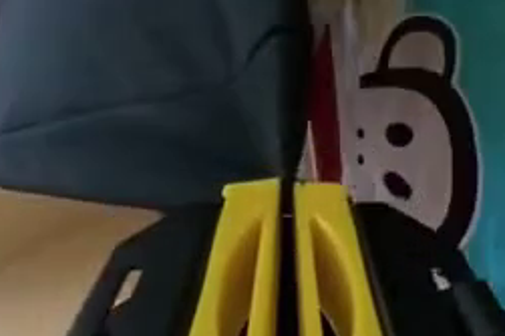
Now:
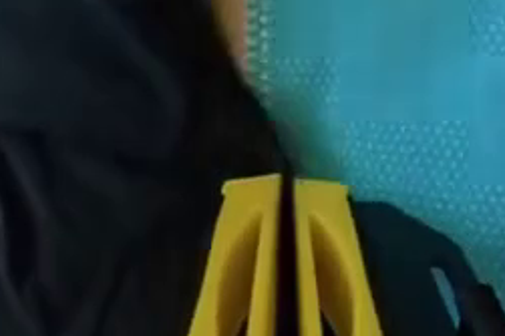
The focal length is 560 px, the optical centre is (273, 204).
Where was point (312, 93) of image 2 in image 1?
out of view
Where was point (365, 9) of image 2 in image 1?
out of view
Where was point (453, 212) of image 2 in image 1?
out of view
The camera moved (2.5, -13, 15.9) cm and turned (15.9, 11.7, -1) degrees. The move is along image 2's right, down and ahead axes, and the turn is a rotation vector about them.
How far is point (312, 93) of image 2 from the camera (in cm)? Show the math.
Match in image 1: out of view, so can't triangulate
Depth ≈ 16.1 cm
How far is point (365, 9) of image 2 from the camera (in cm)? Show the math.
Match in image 1: out of view, so can't triangulate
Depth ≈ 14.9 cm
